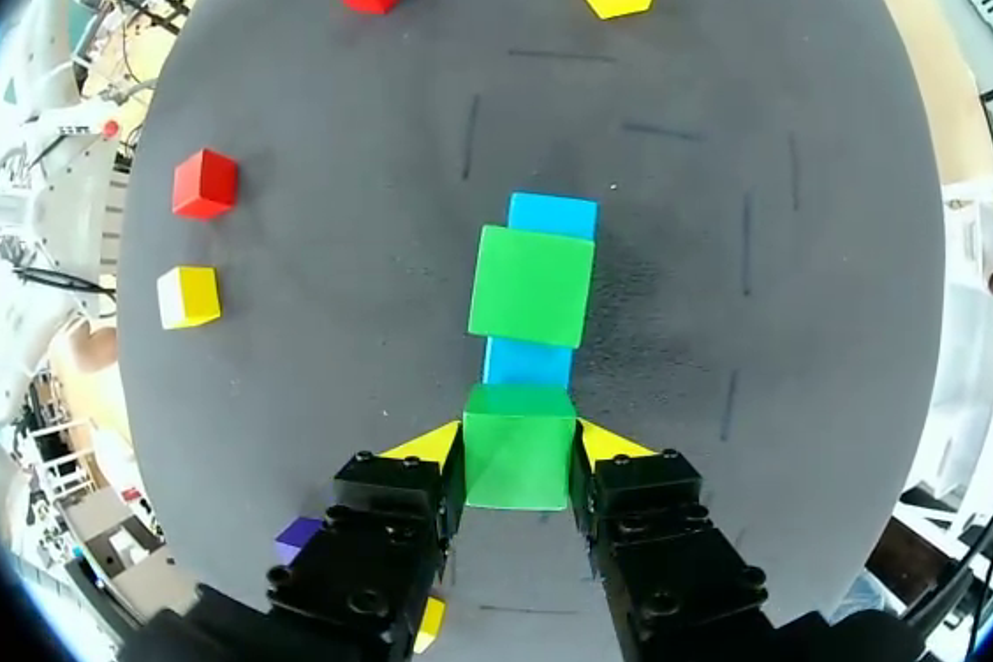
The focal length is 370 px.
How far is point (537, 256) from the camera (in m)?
0.097
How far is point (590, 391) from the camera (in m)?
0.155
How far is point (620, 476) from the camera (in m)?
0.070
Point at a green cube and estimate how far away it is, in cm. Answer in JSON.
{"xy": [532, 275], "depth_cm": 9.7}
